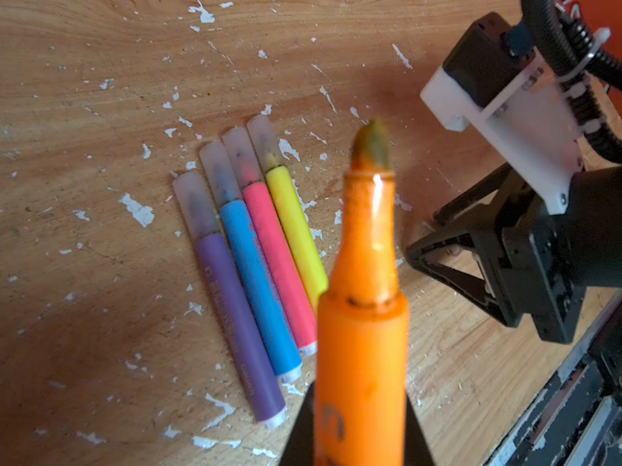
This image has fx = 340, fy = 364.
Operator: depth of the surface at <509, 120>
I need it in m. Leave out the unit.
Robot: 0.156
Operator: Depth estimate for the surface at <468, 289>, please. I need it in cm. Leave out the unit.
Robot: 20.6
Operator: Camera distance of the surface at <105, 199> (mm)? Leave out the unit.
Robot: 193
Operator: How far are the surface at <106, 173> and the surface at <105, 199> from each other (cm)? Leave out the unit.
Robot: 1.4
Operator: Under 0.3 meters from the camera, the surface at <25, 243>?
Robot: yes
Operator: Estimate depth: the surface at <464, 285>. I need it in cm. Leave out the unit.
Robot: 20.8
